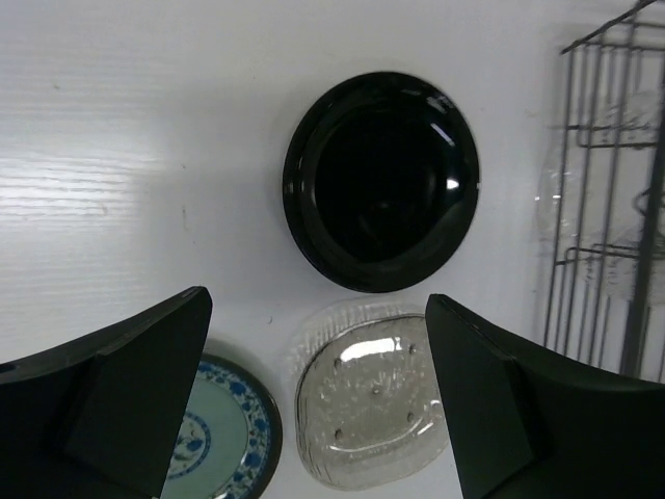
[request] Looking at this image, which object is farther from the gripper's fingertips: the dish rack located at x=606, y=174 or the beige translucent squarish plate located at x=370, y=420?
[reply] The dish rack
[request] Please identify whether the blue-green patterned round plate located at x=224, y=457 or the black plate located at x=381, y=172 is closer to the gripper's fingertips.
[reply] The black plate
